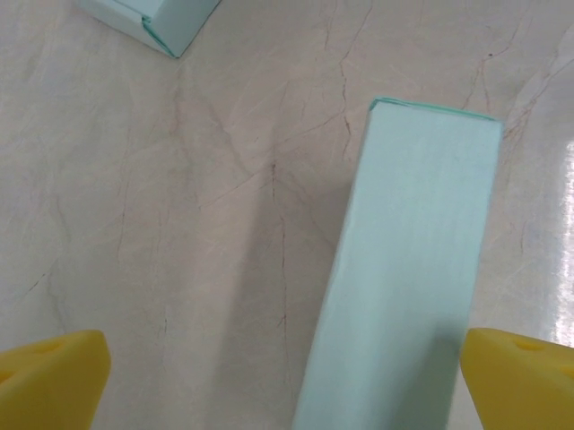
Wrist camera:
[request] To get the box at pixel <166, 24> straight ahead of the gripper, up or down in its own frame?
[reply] up
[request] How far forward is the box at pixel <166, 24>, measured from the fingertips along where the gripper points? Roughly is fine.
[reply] 8 in
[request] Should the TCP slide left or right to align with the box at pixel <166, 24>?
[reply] left
